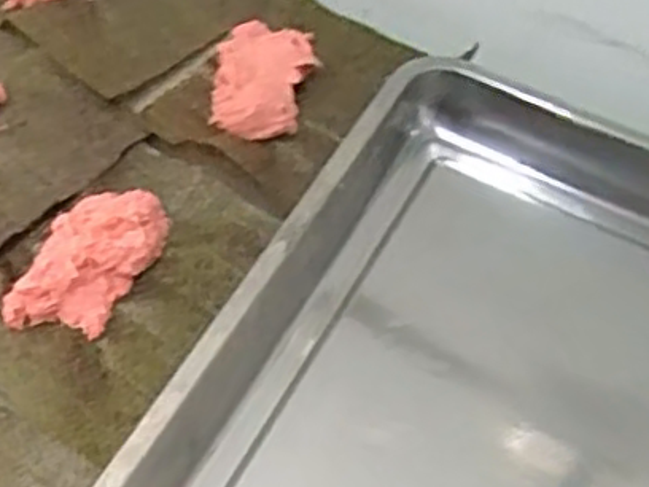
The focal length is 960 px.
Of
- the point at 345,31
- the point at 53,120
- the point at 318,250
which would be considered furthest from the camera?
the point at 345,31

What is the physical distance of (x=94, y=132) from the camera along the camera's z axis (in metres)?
0.640

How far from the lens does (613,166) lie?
0.657 metres

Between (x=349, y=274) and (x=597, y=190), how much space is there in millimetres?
190

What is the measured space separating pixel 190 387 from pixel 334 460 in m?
0.097

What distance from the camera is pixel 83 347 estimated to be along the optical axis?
1.766 feet

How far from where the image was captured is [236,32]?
68.4 centimetres

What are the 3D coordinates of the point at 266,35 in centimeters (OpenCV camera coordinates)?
(-4.2, -14.8, 68.7)

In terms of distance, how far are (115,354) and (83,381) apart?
27 millimetres

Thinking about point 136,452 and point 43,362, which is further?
point 43,362

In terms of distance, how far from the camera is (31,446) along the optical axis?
0.497m

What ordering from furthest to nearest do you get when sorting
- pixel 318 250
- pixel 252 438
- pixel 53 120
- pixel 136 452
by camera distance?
1. pixel 53 120
2. pixel 318 250
3. pixel 252 438
4. pixel 136 452

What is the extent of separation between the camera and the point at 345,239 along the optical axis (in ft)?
1.955

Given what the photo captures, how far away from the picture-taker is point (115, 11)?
2.357 ft

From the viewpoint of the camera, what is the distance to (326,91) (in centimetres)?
69.3

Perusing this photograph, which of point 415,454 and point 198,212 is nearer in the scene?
point 415,454

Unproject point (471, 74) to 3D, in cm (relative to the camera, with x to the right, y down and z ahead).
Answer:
(9.4, -10.9, 63.4)

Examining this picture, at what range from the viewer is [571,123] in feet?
2.118

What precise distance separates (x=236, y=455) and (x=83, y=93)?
0.950ft

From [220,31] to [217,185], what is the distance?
150 millimetres

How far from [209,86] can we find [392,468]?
296 mm

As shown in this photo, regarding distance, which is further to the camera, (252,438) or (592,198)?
(592,198)

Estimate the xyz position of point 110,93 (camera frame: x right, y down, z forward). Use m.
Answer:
(-0.149, -0.105, 0.664)
